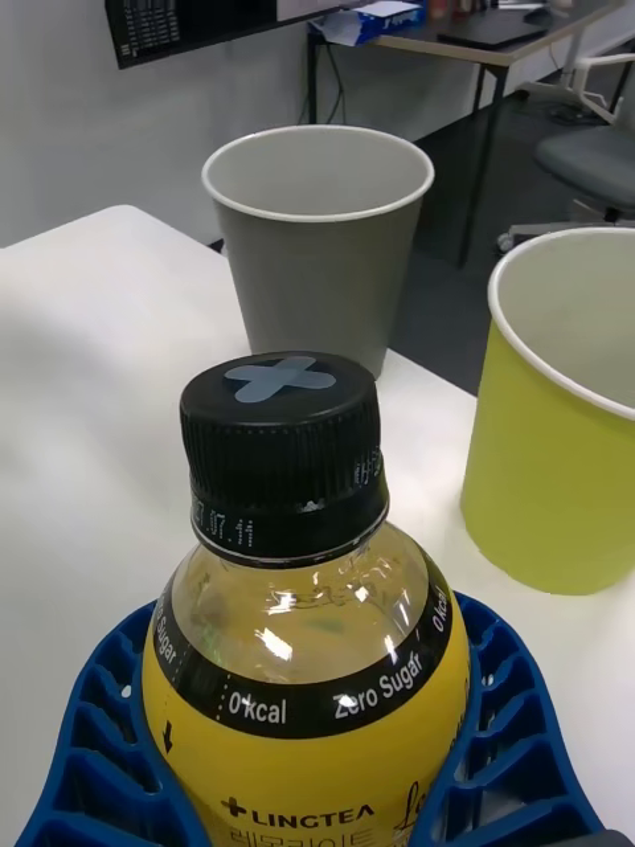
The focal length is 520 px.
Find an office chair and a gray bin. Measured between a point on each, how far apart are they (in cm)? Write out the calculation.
Office chair: at (588, 160), depth ~ 172.6 cm
Gray bin: at (319, 253), depth ~ 42.5 cm
Gap in the image plane ~ 118.9 cm
Depth gap = 172.6 - 42.5 = 130.1 cm
Total distance = sqrt(gap in the image plane**2 + depth gap**2) = sqrt(118.9**2 + 130.1**2) = 176.2 cm
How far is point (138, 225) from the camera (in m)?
0.87
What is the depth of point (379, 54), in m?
2.38
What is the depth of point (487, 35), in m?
1.69
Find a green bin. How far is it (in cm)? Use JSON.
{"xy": [548, 450], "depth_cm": 31.3}
